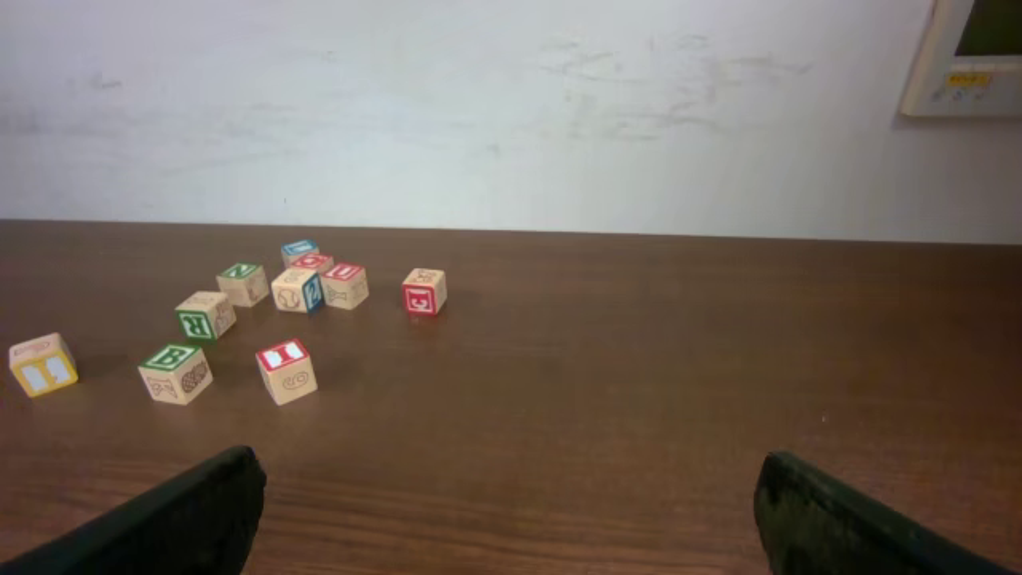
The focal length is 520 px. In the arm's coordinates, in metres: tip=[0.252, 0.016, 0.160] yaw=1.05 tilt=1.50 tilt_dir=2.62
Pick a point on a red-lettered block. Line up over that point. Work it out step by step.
Red-lettered block: at (423, 288)
Where the gripper would land: below the picture
Offset right in the picture ≈ -0.077 m
Offset up in the picture ≈ 0.336 m
Picture right, in the arm's axes = (cos(yaw), sin(yaw)) = (cos(1.05), sin(1.05)) = (0.498, 0.867)
Picture up, in the arm's axes = (-sin(yaw), cos(yaw)) = (-0.867, 0.498)
Move = offset right × picture right + offset up × picture up = -0.077 × (0.498, 0.867) + 0.336 × (-0.867, 0.498) = (-0.330, 0.101) m
Goal = tip + move = (0.252, 0.016) + (-0.330, 0.101) = (-0.078, 0.117) m
Distance to move = √((-0.330)² + 0.101²) = 0.345 m
Lined up already (within 0.02 m)? 0.345 ≥ 0.02, so no
